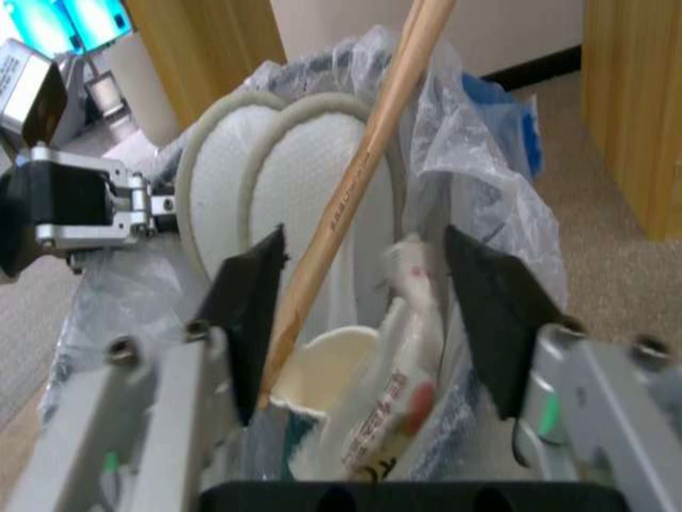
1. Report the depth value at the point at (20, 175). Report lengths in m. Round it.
It's 0.16m away.
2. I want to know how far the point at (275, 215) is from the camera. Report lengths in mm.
186mm or so.
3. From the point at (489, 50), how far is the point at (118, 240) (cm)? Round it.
Looks like 105cm.
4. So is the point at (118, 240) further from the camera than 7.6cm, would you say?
yes
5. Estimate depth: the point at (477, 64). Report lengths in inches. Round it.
39in or so.
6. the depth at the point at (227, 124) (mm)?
Roughly 184mm.
